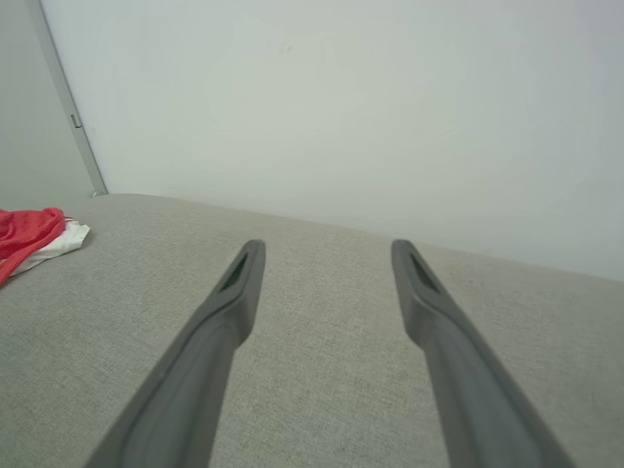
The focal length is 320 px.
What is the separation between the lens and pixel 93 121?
879mm

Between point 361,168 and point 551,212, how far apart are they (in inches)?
13.13

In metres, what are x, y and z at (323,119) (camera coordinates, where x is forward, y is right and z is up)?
(0.598, 0.021, 0.218)

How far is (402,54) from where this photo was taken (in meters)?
0.497

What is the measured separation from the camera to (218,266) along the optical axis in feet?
1.274

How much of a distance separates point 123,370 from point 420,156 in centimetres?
51.9

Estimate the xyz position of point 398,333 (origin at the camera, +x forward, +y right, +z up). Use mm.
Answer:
(286, 78, -90)

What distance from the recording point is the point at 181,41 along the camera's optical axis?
65.0 cm

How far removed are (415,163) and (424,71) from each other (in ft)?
0.494

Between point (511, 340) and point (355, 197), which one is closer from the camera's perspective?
point (511, 340)

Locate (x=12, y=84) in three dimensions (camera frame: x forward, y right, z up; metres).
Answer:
(0.743, -0.717, 0.357)

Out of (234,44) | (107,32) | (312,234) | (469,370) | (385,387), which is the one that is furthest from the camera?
(107,32)

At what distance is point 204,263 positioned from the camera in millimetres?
395

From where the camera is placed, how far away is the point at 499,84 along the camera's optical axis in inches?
18.16

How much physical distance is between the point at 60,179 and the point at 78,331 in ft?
2.578

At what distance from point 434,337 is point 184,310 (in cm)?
29.9

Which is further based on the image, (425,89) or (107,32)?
(107,32)

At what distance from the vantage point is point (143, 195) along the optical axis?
25.95 inches

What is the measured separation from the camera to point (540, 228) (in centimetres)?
52.7

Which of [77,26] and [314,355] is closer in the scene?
[314,355]

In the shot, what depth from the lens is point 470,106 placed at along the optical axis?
0.490 meters

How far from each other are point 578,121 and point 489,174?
0.139 meters

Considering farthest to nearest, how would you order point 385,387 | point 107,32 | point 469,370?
point 107,32 → point 385,387 → point 469,370
